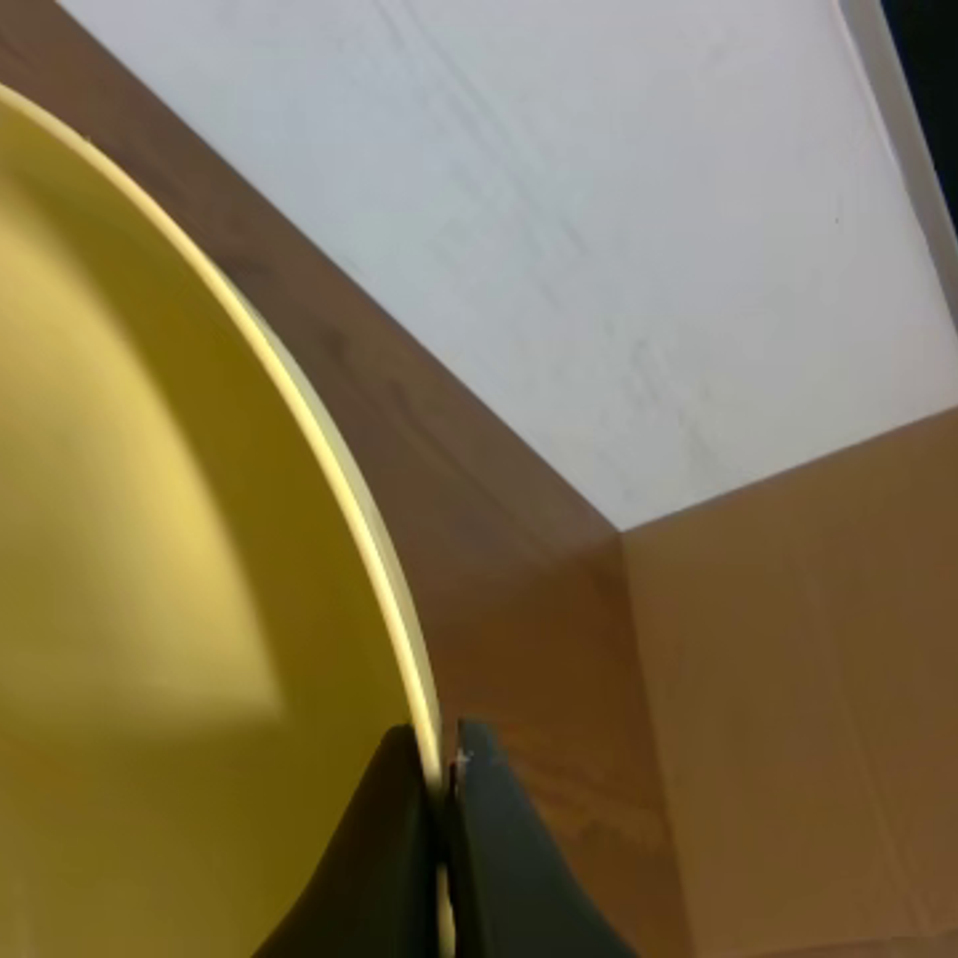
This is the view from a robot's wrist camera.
### Relative to where the hand is now, is the yellow plate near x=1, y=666 left or right?
A: left B: right
A

### Say the depth of the yellow plate.
A: 13.2 centimeters B: 7.8 centimeters C: 22.1 centimeters
A

